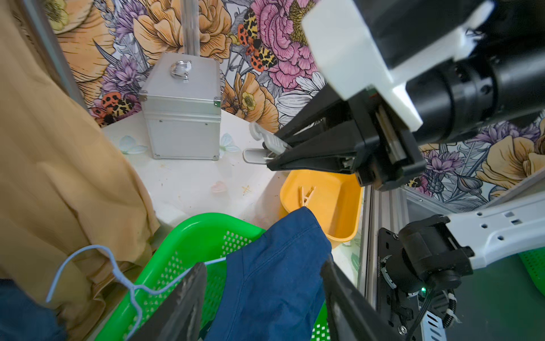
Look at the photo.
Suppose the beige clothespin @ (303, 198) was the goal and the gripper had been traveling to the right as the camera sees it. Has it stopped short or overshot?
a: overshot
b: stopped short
b
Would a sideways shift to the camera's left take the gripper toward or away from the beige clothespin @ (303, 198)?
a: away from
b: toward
a
